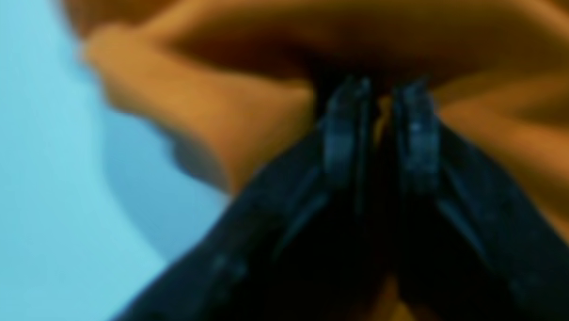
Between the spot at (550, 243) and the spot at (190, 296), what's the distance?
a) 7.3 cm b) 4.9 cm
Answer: b)
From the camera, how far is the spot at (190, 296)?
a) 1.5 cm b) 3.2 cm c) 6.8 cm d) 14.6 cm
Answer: c)
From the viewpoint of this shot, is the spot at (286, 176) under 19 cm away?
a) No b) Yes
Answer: b)
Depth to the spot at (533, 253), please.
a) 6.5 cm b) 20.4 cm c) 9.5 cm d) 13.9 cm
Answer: a)
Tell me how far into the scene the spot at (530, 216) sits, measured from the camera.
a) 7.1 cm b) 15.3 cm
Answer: a)
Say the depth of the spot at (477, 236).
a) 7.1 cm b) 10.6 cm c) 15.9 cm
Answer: a)
